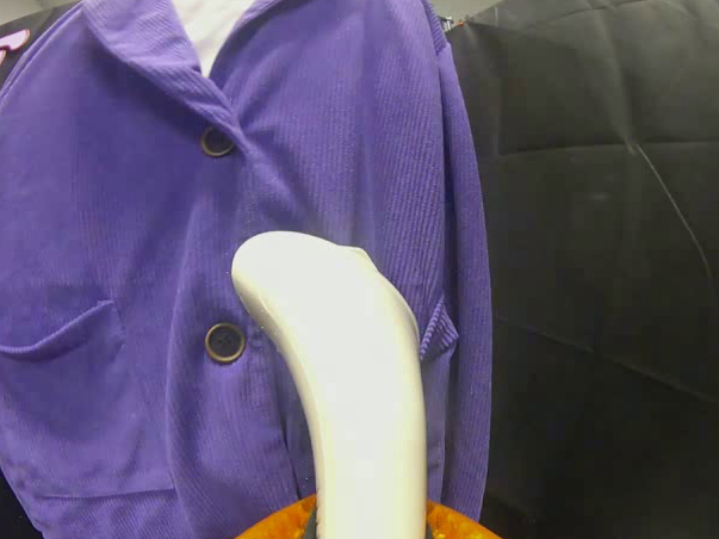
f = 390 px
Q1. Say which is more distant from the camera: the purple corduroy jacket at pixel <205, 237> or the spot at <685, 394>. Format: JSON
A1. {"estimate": "spot at <685, 394>"}

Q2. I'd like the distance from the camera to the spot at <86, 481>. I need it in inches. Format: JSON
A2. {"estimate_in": 7.0}

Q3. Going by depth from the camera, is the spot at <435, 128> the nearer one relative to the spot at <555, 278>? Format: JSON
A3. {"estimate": true}

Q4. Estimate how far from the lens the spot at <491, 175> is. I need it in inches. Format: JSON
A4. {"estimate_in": 31.1}

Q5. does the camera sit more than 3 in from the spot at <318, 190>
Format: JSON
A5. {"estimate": true}

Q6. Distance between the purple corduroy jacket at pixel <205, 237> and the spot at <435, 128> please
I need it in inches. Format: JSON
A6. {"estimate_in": 6.9}

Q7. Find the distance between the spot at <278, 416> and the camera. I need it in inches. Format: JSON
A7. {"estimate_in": 7.6}

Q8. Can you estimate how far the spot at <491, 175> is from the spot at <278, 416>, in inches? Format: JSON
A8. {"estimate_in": 29.8}

